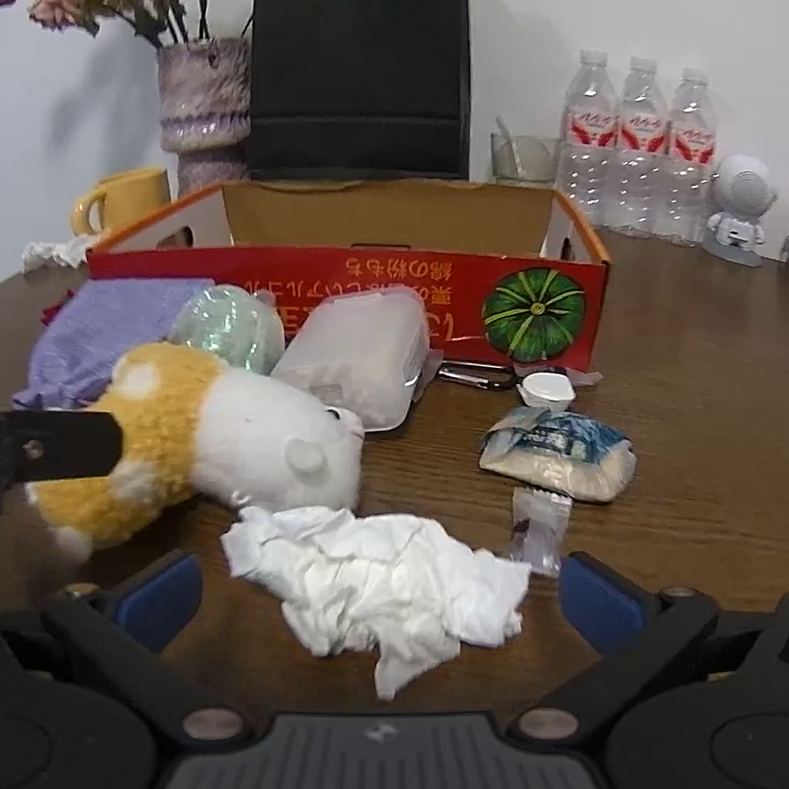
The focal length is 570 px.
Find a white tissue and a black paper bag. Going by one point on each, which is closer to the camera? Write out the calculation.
White tissue: at (396, 586), depth ≈ 16.9 cm
Black paper bag: at (363, 48), depth ≈ 53.9 cm
Compare the depths: 16.9 < 53.9
Closer: white tissue
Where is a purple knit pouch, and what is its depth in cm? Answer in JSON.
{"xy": [106, 319], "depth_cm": 29.8}
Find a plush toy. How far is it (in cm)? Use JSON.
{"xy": [230, 434], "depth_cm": 21.1}
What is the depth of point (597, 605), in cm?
11.4
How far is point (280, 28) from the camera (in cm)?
54.3
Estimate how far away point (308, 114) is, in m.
0.592
